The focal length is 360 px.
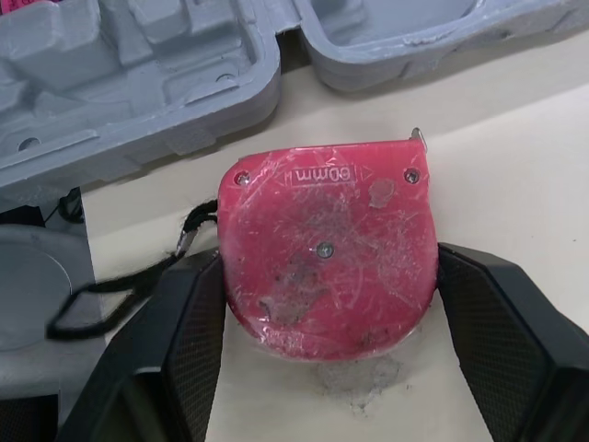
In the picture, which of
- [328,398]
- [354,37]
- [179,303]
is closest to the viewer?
[179,303]

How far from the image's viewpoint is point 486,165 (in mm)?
113

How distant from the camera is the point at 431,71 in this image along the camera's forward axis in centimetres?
12.3

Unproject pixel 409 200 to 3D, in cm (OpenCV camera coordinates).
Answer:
(2.9, -0.5, 9.5)

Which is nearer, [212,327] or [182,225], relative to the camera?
[212,327]

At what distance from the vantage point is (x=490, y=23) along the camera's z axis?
0.10 metres

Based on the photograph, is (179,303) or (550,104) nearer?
(179,303)

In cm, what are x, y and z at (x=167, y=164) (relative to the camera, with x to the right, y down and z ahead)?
(-4.3, -1.9, 12.2)

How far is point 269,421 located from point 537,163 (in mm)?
111

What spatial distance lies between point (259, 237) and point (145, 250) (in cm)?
4.2

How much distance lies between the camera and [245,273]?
93 millimetres

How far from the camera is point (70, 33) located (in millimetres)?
116

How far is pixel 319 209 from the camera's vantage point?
0.10 m

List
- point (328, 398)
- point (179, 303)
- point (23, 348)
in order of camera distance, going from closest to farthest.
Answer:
point (179, 303) → point (328, 398) → point (23, 348)

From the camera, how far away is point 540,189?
0.11 metres

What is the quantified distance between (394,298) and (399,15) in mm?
93

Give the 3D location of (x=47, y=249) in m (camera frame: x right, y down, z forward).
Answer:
(-0.143, 0.016, 0.208)

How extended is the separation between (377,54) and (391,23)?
2.8cm

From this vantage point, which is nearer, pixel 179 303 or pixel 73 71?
pixel 179 303

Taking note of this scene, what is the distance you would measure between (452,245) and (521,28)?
0.232 feet

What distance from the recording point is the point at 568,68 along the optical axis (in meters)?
0.12

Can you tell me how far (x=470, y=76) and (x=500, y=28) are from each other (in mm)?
18

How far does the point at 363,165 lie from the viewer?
9.7cm
